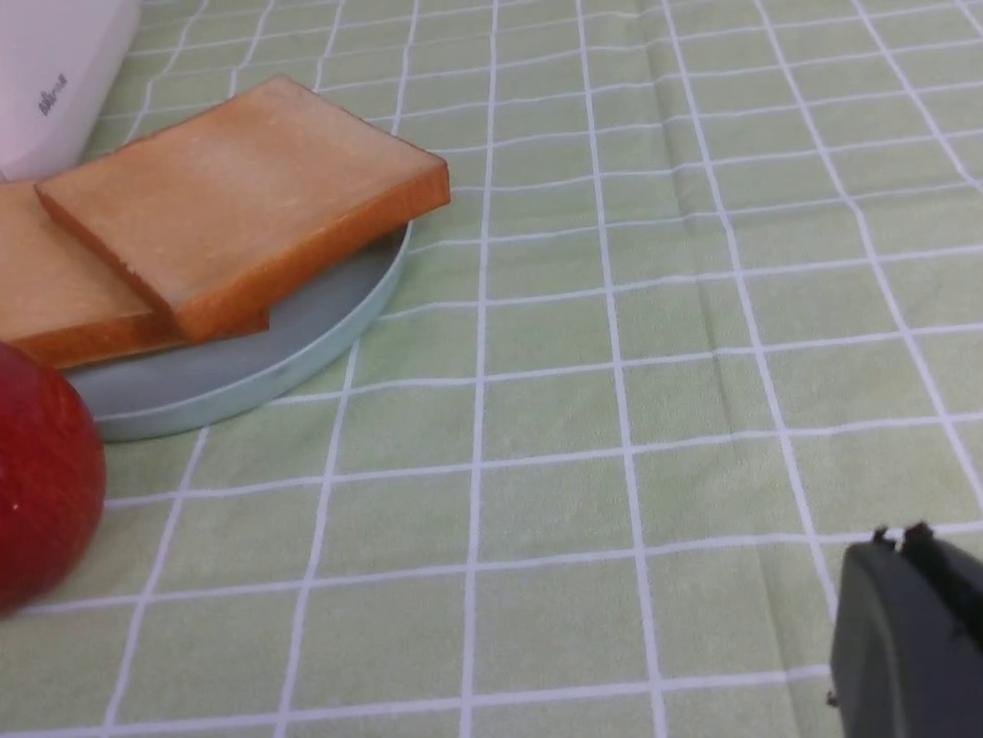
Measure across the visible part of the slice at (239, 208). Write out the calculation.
Physical size ≈ 11.7 cm
Edges: (111, 266), (395, 138)
Size in pixels = √((395 − 111)² + (266 − 138)²) = 312 px
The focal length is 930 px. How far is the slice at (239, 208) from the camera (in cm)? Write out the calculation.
Distance = focal length × physical size ÷ size in pixels = 930 × 11.7 ÷ 312 = 34.9 cm
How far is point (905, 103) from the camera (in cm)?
40.8
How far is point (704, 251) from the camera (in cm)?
35.3
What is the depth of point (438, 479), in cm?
29.2
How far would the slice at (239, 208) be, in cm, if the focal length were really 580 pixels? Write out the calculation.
Distance = focal length × physical size ÷ size in pixels = 580 × 11.7 ÷ 312 = 21.8 cm
